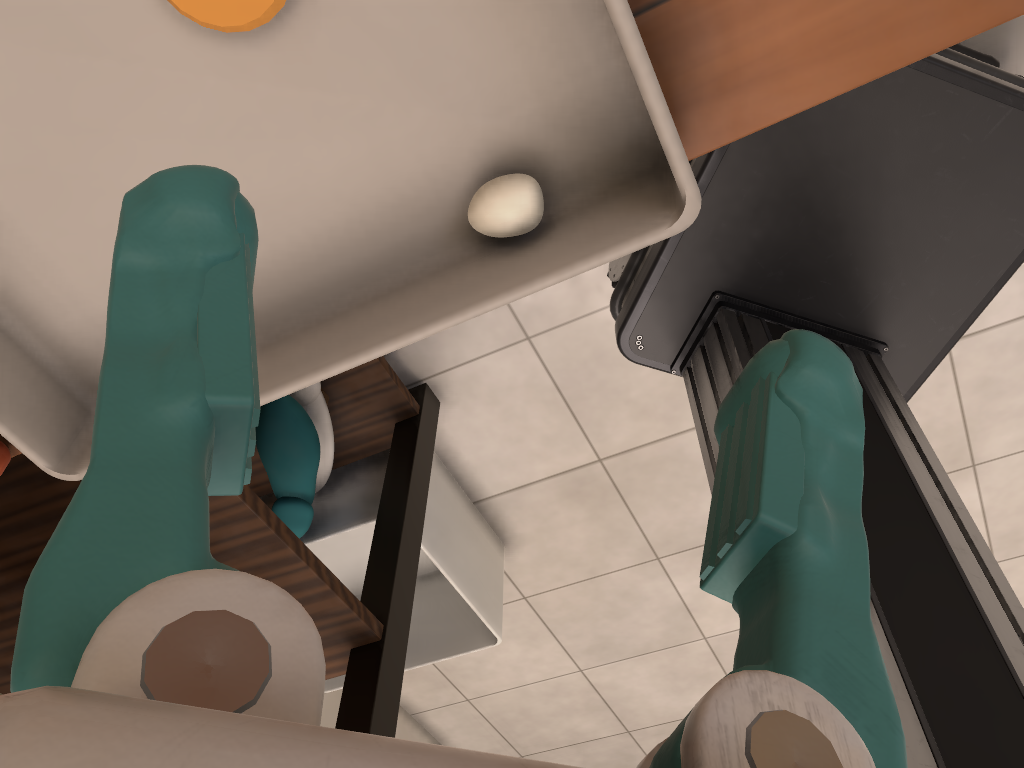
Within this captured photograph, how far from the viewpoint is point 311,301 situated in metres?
0.353

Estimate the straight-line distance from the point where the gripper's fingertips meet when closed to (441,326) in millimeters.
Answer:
186

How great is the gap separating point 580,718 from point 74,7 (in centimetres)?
201.9

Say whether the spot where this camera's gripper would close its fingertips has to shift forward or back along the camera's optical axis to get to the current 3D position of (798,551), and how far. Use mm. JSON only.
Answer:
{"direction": "back", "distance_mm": 29}

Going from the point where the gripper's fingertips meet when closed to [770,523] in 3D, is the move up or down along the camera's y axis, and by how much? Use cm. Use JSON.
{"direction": "down", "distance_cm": 2.7}

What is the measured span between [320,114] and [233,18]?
4.3 cm

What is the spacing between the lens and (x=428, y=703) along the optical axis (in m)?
1.998

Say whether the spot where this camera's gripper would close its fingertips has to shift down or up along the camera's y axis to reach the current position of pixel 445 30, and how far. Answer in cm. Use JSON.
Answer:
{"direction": "up", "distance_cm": 11.1}

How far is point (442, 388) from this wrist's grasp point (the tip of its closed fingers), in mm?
1271

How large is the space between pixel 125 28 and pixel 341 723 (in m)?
0.814

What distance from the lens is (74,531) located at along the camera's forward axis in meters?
0.069

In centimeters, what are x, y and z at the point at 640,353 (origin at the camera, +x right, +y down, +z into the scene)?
(16.2, -3.8, 103.2)

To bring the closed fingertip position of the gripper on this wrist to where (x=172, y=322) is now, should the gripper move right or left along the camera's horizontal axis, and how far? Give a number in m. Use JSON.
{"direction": "left", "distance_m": 0.037}

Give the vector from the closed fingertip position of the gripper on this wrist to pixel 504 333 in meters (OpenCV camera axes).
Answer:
(-0.012, -0.070, 1.193)

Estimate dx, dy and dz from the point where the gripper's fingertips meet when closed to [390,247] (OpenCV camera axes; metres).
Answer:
(-0.049, -0.045, 0.213)

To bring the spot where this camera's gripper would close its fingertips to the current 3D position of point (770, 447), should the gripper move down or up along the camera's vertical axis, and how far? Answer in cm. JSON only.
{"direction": "down", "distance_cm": 1.9}

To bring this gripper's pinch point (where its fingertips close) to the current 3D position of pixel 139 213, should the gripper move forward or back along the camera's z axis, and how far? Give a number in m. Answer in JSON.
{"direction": "back", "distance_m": 0.025}

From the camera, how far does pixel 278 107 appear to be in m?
0.301

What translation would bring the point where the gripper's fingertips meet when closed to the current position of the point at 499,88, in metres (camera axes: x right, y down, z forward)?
(-0.004, -0.095, 0.172)

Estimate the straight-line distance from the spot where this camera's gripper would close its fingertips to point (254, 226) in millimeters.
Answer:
38
